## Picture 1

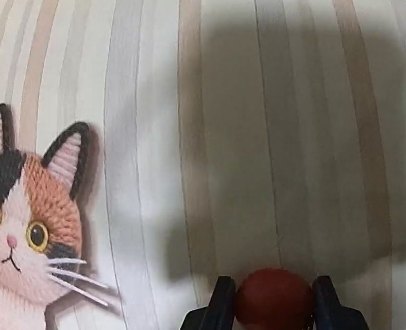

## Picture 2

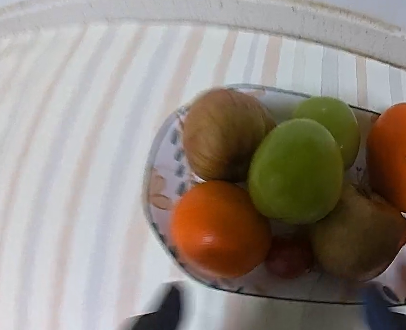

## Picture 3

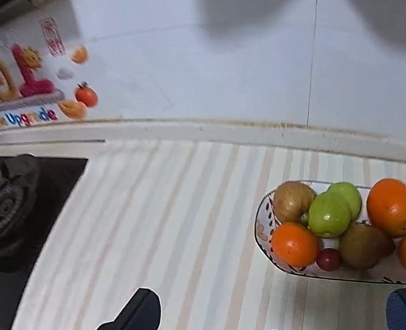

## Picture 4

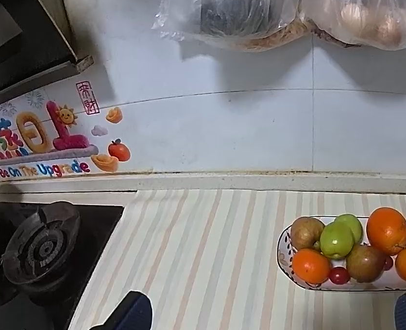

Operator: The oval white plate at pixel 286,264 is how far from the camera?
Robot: 455 mm
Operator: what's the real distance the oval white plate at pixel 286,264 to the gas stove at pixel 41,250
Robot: 564 mm
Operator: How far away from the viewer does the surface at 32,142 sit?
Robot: 769 mm
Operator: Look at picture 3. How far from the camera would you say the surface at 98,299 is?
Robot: 391 mm
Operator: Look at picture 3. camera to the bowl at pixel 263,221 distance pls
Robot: 402 mm
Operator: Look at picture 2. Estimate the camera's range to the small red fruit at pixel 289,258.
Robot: 173 mm
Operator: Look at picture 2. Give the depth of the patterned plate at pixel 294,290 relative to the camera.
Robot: 174 mm
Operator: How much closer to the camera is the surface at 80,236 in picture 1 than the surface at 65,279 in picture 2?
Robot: 77 mm
